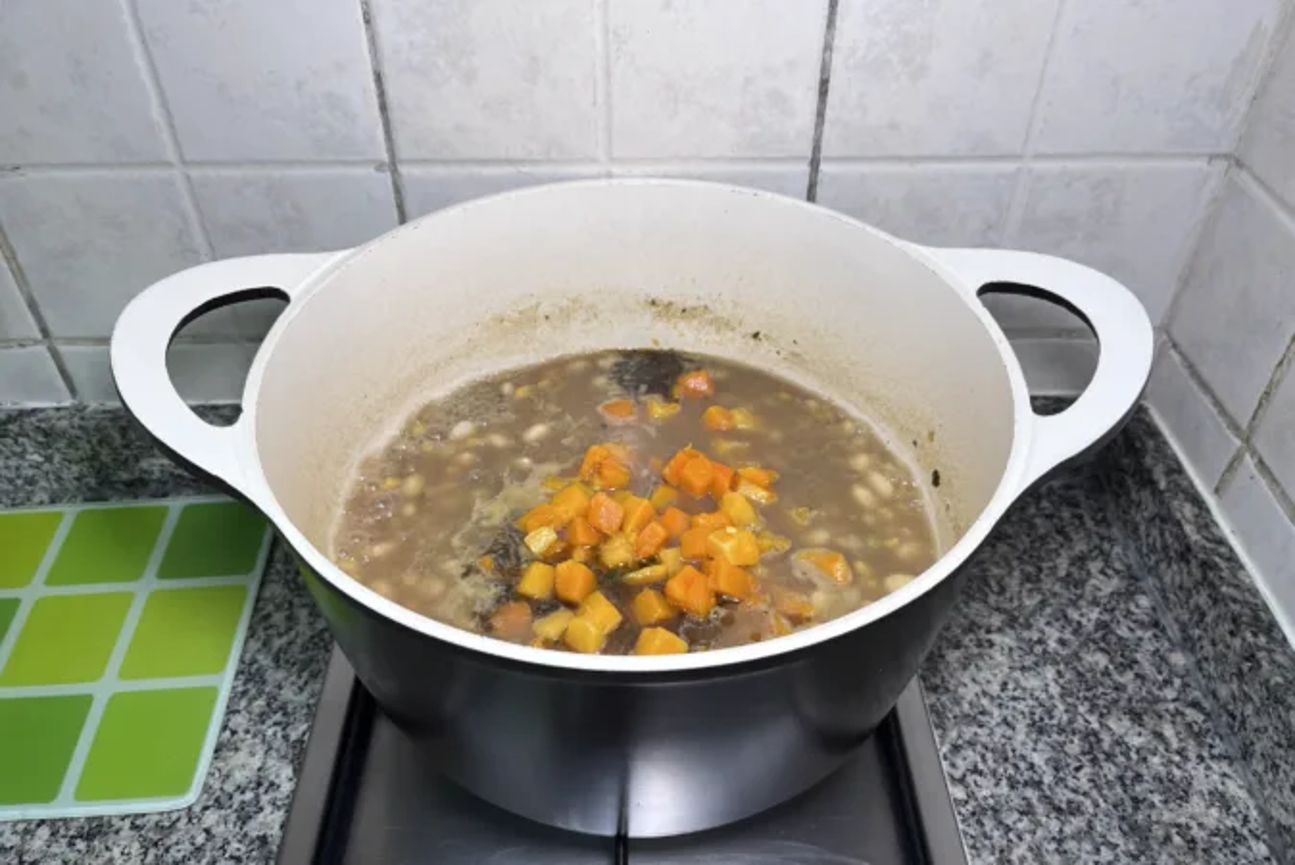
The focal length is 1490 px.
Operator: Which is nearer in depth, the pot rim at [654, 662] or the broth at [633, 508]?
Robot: The pot rim
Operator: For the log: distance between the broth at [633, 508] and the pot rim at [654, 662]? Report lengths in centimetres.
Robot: 15.8 centimetres
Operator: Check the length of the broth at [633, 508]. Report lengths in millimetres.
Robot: 237 millimetres
